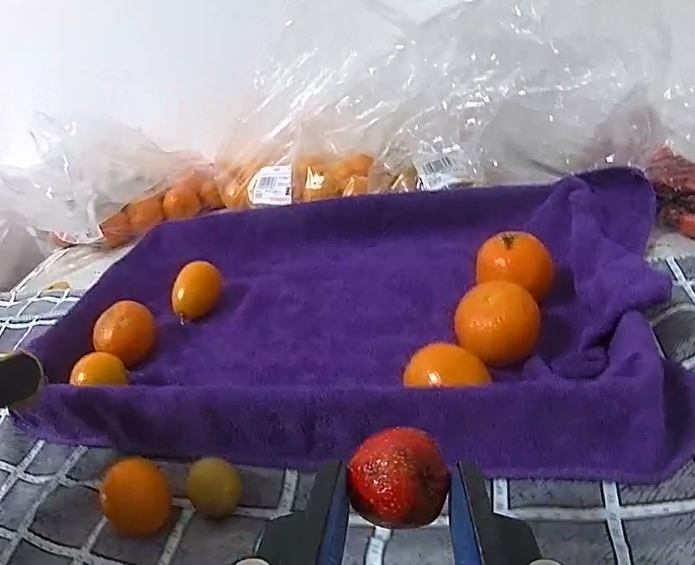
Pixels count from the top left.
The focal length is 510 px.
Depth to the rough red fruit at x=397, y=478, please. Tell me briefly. That's 4.1 in.
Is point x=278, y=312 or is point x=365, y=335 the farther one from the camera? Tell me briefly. Point x=278, y=312 is further.
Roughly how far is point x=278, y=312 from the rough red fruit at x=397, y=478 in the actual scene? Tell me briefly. Approximately 8.3 in.
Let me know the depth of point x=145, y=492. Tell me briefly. Its depth is about 7.0 in.
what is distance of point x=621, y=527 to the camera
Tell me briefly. About 5.6 in from the camera.
